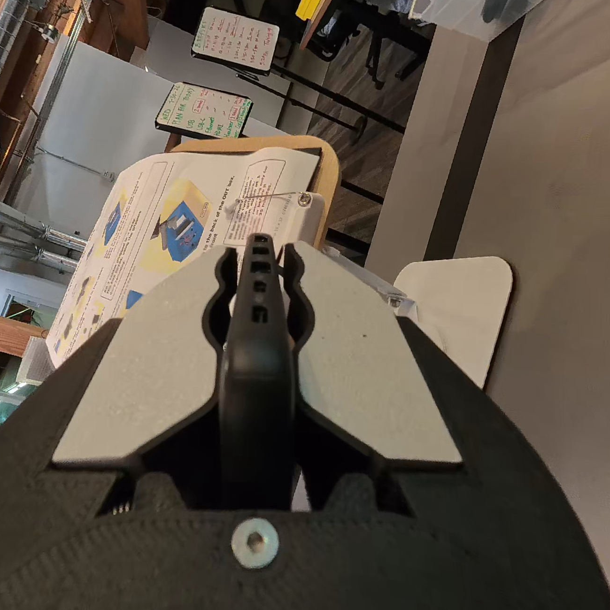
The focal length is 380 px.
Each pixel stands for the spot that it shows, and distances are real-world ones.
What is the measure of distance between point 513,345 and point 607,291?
0.071 meters

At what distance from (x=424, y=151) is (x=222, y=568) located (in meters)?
0.555

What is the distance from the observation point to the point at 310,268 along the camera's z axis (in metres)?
0.112

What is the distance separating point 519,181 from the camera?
356 millimetres

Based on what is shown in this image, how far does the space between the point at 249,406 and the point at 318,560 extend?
24 millimetres

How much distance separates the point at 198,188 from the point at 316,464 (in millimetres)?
368

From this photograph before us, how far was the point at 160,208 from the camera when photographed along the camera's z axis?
0.398 meters

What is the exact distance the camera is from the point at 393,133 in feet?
7.942

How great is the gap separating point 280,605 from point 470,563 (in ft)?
0.079

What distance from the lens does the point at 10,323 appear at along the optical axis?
221.5 centimetres

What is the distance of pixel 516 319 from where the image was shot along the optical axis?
31.9cm

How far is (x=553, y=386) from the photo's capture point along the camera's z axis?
279mm

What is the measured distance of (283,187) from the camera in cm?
32.4

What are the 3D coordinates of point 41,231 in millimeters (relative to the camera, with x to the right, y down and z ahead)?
(-2754, -779, 3573)

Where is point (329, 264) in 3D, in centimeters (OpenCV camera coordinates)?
(0.6, -1.3, 11.4)

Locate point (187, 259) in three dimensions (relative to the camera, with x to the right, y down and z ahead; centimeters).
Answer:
(-12.2, -4.8, 37.0)

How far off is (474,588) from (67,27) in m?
5.518

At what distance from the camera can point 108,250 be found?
0.440 m
